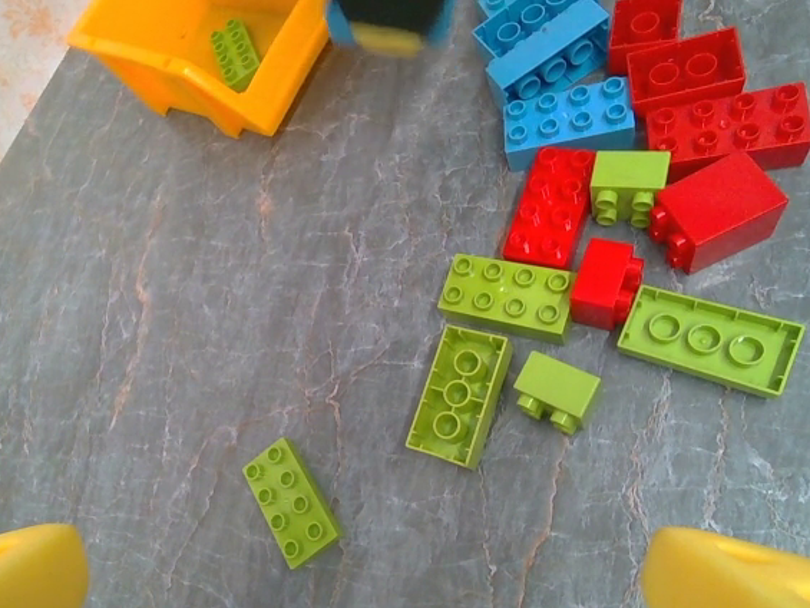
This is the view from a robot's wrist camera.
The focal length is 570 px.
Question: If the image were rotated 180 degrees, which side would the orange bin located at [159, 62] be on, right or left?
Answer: right

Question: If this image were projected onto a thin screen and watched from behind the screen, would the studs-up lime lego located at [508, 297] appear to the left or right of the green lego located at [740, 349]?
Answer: right

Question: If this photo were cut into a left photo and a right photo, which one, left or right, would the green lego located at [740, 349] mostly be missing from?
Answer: left

